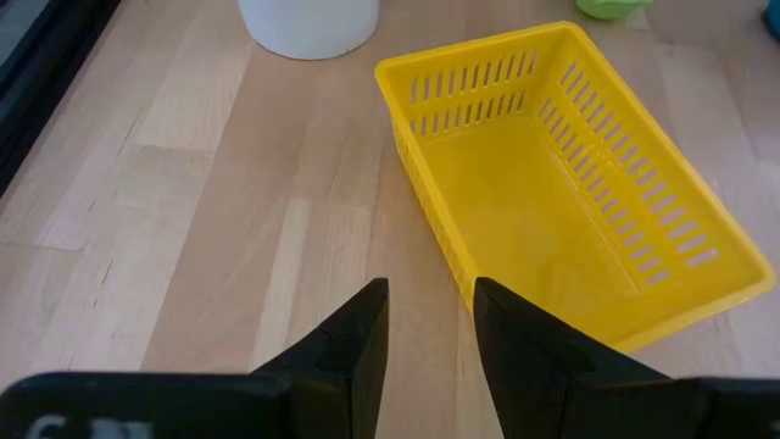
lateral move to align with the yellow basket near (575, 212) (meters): right 0.092
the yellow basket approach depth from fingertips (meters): 0.113
